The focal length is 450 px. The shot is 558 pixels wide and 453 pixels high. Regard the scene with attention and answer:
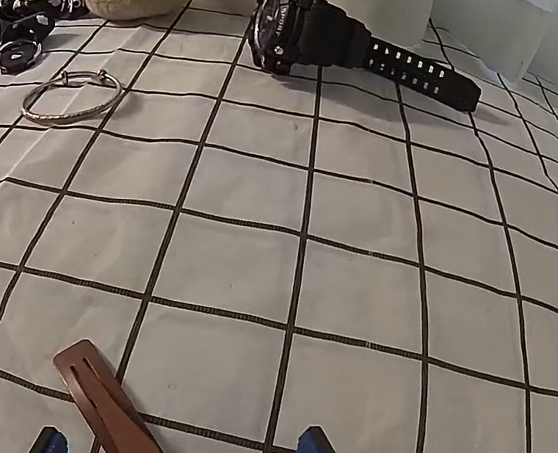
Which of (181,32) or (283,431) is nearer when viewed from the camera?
(283,431)

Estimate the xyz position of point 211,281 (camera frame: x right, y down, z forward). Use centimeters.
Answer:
(-2.3, 1.8, 14.9)

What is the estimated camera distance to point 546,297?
0.176 metres

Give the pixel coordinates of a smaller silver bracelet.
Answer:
(70, 116)

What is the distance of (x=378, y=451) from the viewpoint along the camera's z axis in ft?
0.396

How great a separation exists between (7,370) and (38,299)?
0.027 meters

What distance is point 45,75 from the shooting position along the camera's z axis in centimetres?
22.4

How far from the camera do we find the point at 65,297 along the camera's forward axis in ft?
0.445

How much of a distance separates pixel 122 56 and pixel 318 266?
17.1 cm

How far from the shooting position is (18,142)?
184 millimetres

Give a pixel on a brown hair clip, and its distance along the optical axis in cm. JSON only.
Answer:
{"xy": [133, 443], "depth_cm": 10.6}

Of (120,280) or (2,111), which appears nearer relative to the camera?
(120,280)

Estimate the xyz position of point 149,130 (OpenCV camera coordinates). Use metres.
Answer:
(-0.057, -0.046, 0.198)

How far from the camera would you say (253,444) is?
0.381 feet

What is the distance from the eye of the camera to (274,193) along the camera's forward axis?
182 mm

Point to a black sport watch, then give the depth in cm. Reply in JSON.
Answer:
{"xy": [327, 28], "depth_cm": 20.9}

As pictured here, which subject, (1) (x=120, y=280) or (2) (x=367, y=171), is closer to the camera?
(1) (x=120, y=280)

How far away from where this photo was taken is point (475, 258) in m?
0.180

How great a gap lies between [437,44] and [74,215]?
1.000 ft

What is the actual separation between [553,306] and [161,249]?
0.167m
